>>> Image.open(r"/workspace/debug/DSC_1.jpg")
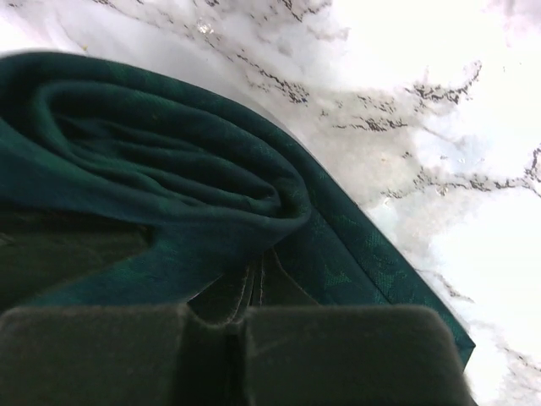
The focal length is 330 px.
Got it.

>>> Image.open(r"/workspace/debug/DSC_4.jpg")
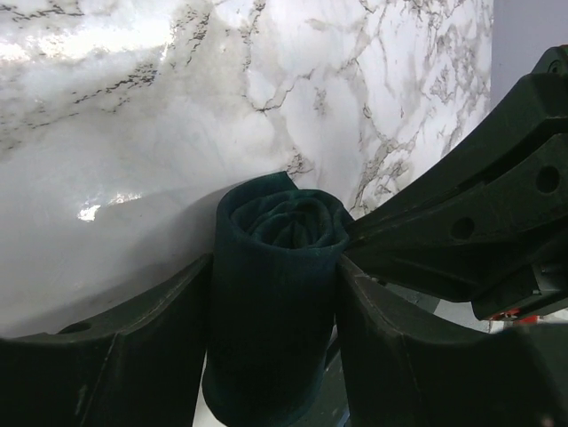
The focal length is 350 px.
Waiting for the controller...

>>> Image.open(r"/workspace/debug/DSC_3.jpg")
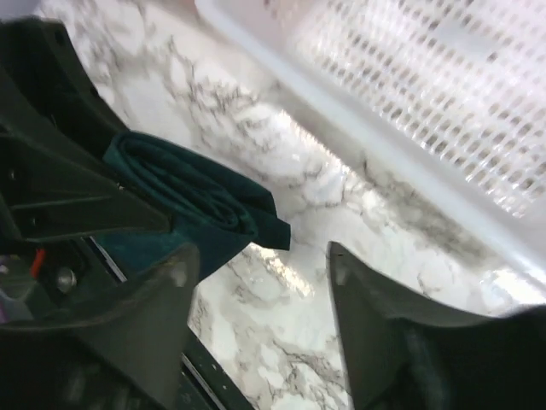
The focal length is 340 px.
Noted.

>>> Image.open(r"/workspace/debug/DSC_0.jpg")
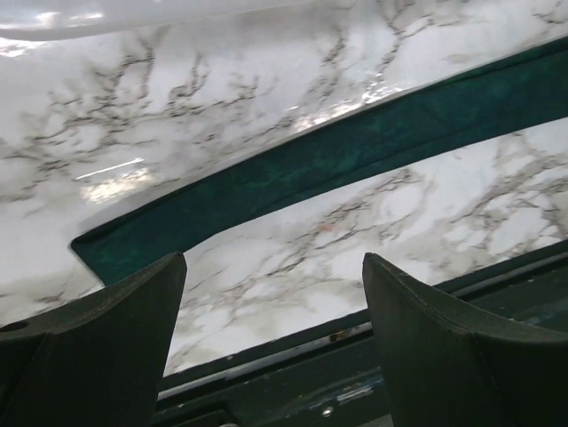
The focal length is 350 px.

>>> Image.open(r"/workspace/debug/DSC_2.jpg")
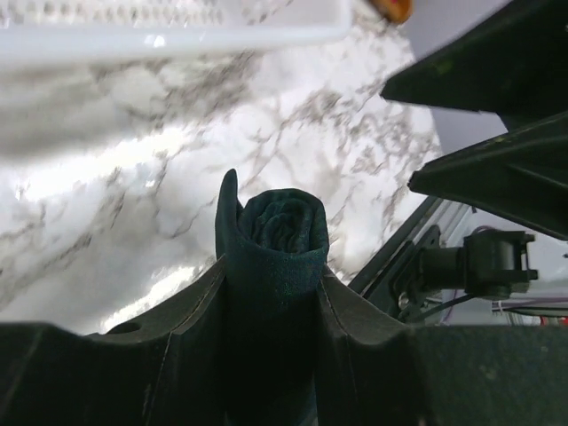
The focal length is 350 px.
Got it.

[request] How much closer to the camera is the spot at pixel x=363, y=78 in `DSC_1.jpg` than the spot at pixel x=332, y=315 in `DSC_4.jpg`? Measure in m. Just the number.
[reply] 0.026
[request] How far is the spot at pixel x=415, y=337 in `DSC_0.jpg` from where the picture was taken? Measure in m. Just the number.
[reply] 0.090
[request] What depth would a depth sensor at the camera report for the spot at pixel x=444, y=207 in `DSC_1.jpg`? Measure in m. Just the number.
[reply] 0.120
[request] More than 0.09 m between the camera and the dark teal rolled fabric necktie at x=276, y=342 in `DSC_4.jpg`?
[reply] yes
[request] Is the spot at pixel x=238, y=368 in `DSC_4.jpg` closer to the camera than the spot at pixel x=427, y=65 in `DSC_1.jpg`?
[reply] no
